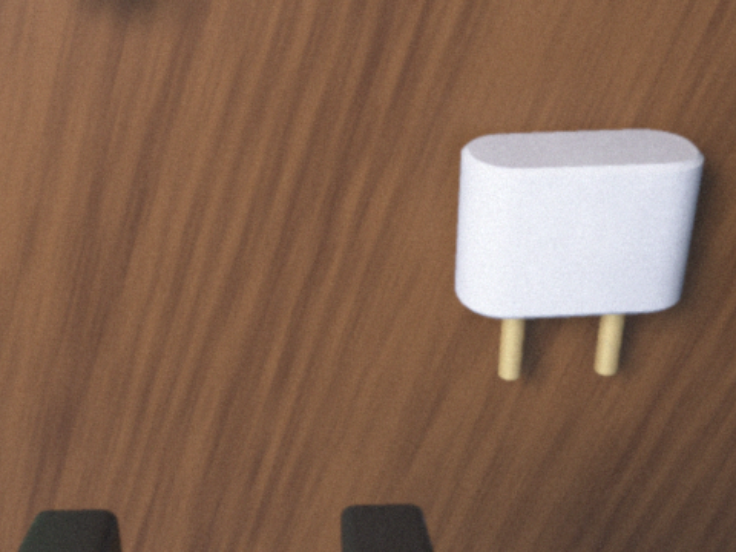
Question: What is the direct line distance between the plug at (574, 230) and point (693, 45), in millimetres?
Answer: 40

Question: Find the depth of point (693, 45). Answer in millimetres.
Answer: 176

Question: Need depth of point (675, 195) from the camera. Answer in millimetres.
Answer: 168

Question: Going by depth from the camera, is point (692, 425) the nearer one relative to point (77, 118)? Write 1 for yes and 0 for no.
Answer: 0

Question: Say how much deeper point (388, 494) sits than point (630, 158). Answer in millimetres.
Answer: 49

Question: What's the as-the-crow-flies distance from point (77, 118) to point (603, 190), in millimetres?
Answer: 91

